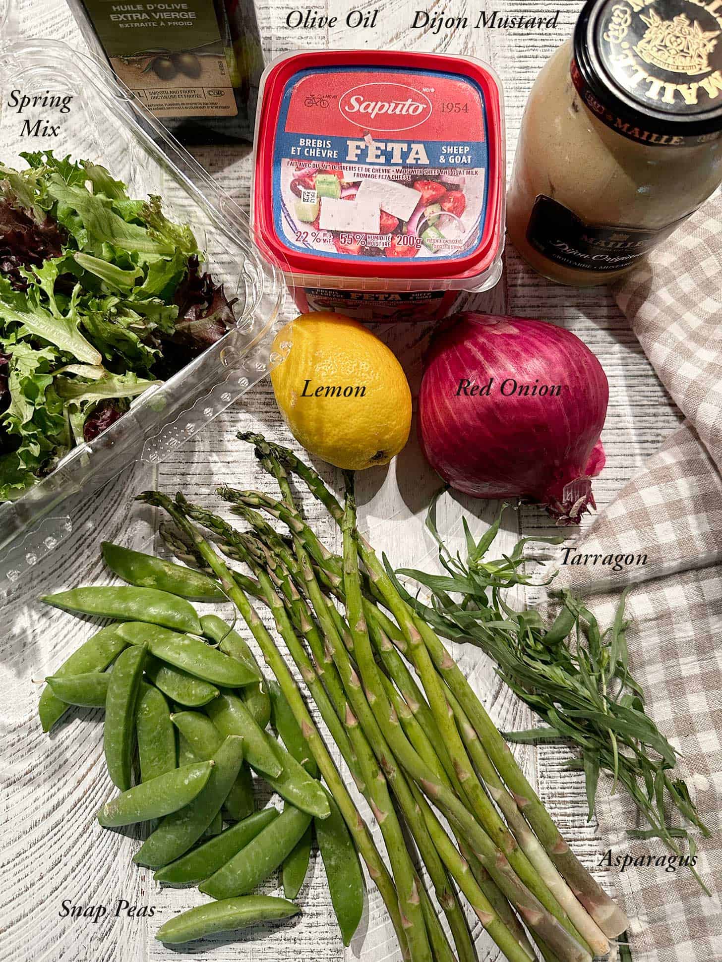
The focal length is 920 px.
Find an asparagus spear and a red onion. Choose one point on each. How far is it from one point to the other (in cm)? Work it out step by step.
Asparagus spear: pixel (477, 716), depth: about 40.1 cm
Red onion: pixel (513, 412), depth: about 39.5 cm
Offset in the image plane: about 13.3 cm
Depth offset = 40.1 - 39.5 = 0.6 cm
Total distance = sqrt(offset in the image plane^2 + depth offset^2) = sqrt(13.3^2 + 0.6^2) = 13.3 cm
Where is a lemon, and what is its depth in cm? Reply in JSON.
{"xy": [342, 391], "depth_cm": 39.0}
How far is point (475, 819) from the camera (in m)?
0.394
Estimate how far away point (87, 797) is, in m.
0.426
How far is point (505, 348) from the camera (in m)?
0.405
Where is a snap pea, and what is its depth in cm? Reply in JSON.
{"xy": [129, 606], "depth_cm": 41.6}
